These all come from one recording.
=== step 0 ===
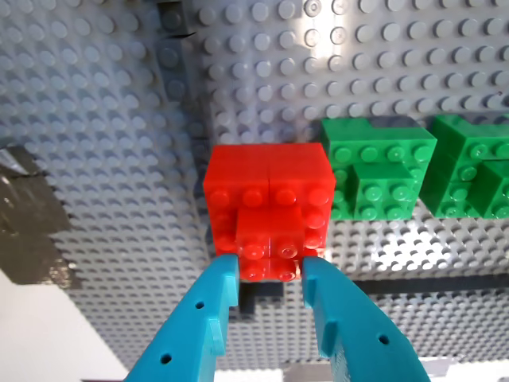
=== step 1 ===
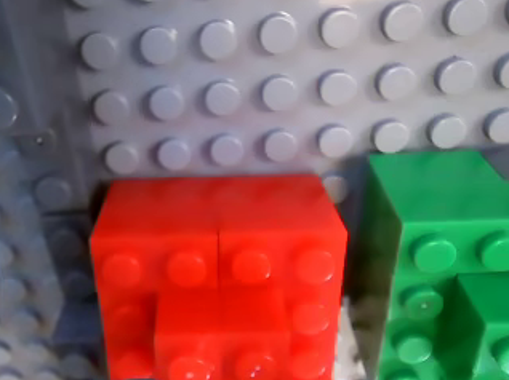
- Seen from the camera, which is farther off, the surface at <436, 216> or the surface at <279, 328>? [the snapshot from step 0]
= surface at <279, 328>
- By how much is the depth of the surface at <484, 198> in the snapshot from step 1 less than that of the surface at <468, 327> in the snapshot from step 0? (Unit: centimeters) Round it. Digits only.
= 10
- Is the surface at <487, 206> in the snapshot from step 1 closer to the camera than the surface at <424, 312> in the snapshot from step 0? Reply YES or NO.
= YES
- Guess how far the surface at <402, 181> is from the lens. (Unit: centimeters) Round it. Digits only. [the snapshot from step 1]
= 7
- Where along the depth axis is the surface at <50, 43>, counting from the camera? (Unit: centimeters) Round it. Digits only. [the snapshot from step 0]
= 8
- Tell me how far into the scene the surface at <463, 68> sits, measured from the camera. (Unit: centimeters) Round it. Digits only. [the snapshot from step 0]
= 9
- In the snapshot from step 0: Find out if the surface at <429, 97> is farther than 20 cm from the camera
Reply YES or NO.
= NO
